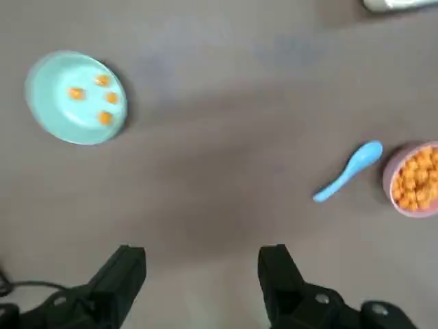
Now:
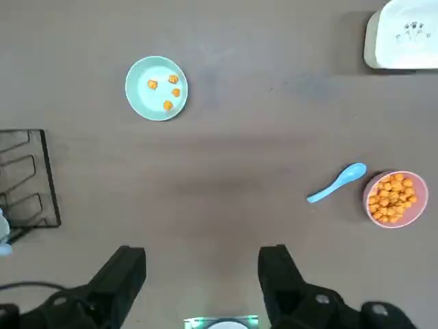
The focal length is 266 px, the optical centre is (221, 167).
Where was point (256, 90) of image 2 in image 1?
[221, 72]
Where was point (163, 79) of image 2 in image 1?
[89, 83]
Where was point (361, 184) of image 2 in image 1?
[379, 168]
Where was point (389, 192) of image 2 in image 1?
[416, 171]
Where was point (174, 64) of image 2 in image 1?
[94, 61]
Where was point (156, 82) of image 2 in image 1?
[81, 89]
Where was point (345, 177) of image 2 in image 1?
[358, 164]
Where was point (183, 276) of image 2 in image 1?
[180, 314]
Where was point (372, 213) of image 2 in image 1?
[397, 200]
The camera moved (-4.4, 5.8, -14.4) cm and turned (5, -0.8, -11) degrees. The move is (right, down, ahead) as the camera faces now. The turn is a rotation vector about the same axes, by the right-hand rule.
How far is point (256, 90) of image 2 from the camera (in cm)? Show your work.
Same point in image 1: (221, 72)
Lens distortion: small
Without the rotation = (221, 72) rotated by (-5, 0.8, 11) degrees = (240, 99)
Disparity in x = 240 − 256 = -16 px
Pixels from centre = 240 − 221 = 19 px
Depth = (focal length × move right − pixels from centre × move ahead) ÷ disparity = (266 × (-4.4) − 19 × (-14.4)) ÷ (-16) = (-1170.4 − (-273.6)) ÷ (-16) = -896.8 ÷ (-16) = 56.0 cm
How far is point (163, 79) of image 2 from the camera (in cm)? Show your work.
Same point in image 1: (89, 83)
Lens distortion: small
Without the rotation = (89, 83) rotated by (-5, 0.8, 11) degrees = (113, 86)
Disparity in x = 113 − 163 = -50 px
Pixels from centre = 113 − 221 = -108 px
Depth = (focal length × move right − pixels from centre × move ahead) ÷ disparity = (266 × (-4.4) − (-108) × (-14.4)) ÷ (-50) = (-1170.4 − 1555.2) ÷ (-50) = -2725.6 ÷ (-50) = 54.5 cm
